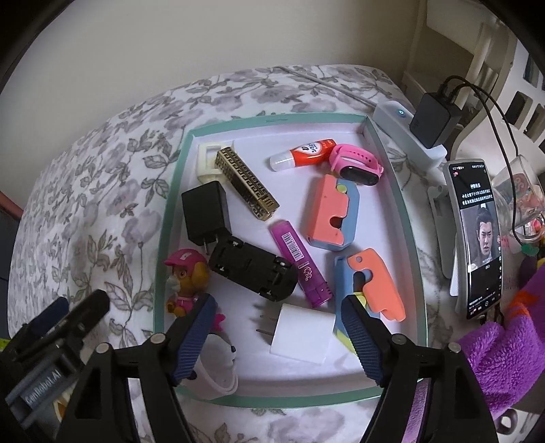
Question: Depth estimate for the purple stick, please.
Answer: 173 mm

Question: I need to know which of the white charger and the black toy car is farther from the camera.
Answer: The black toy car

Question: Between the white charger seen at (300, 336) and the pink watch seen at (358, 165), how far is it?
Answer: 155 mm

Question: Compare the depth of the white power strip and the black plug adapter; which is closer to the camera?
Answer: The black plug adapter

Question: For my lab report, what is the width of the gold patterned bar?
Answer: 23 mm

